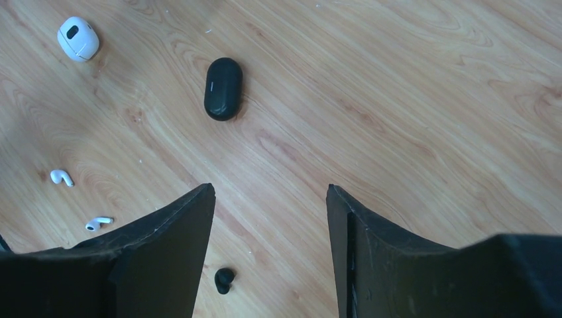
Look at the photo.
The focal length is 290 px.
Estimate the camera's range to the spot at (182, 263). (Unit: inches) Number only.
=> 4.1
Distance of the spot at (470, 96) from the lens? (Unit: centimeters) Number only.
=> 25.4
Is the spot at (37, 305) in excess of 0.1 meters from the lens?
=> No.
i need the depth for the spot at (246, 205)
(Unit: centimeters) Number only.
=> 30.8
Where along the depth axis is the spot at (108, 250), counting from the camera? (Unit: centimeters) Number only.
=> 6.4
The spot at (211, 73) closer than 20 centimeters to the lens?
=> No.
